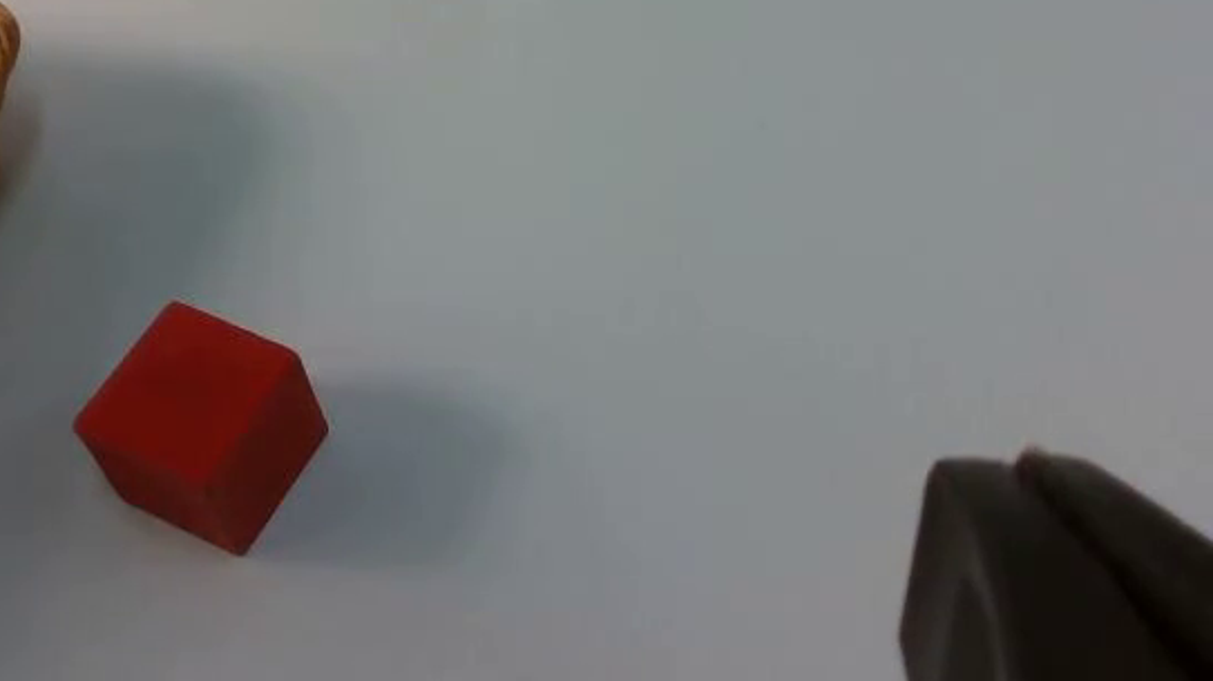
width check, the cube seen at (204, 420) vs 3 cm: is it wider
Yes.
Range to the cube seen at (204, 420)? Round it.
39 cm.
